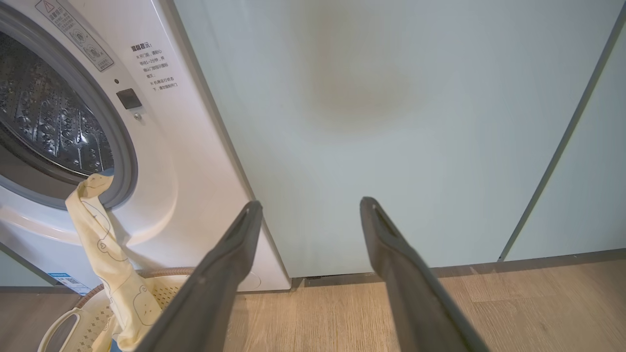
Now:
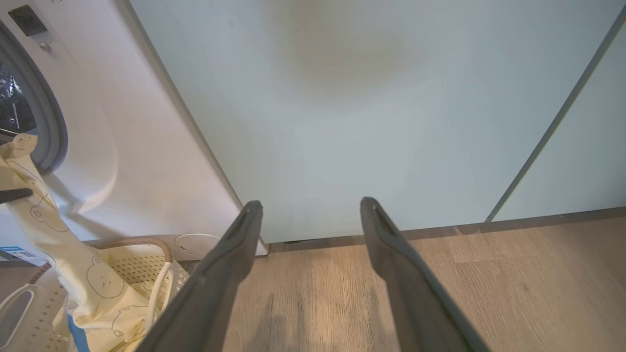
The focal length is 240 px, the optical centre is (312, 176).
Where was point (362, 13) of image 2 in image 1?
[376, 98]
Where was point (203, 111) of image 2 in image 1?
[251, 165]
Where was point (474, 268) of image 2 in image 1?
[491, 307]
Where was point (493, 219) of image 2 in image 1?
[506, 257]
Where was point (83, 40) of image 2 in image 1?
[171, 115]
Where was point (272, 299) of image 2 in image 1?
[295, 333]
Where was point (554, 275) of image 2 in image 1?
[572, 315]
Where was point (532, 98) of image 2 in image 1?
[521, 152]
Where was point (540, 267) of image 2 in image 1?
[557, 306]
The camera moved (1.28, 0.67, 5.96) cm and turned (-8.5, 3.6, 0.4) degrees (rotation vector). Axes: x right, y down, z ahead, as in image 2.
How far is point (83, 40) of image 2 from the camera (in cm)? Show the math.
Same point in image 1: (171, 115)
Lens distortion: too large to triangulate
Depth by eye ≈ 18.9 cm
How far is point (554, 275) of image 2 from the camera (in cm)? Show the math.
Same point in image 1: (572, 315)
Lens distortion: too large to triangulate
Depth by eye ≈ 42.5 cm
